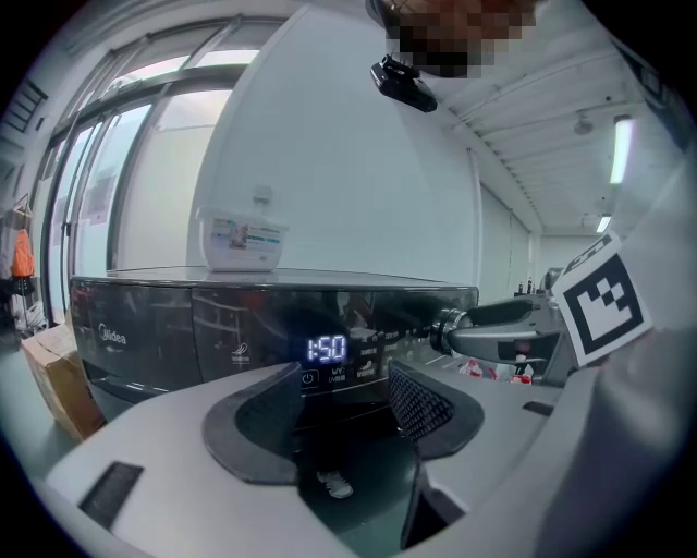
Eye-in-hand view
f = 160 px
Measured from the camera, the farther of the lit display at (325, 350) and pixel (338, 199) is pixel (338, 199).
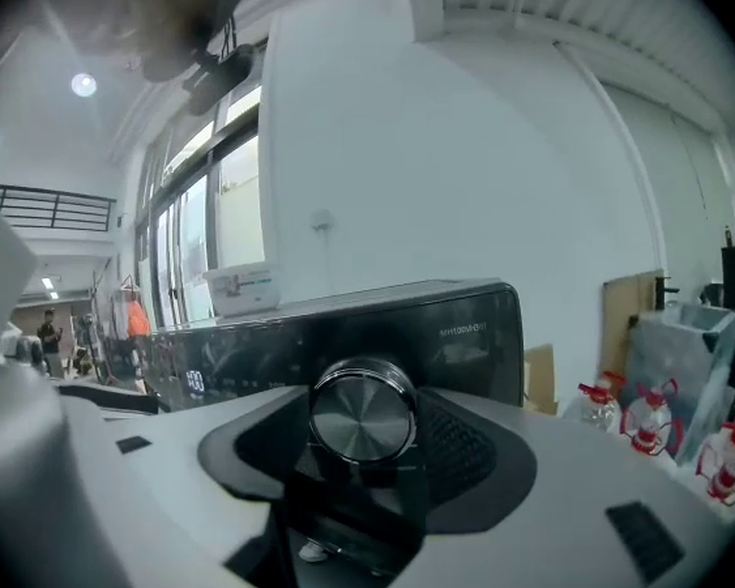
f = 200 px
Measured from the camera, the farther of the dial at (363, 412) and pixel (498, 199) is pixel (498, 199).
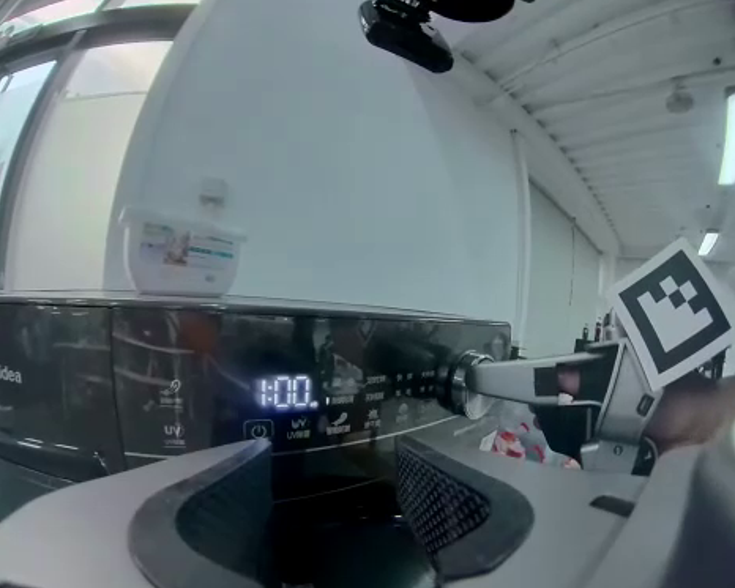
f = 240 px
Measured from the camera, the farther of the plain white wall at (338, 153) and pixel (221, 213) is the plain white wall at (338, 153).
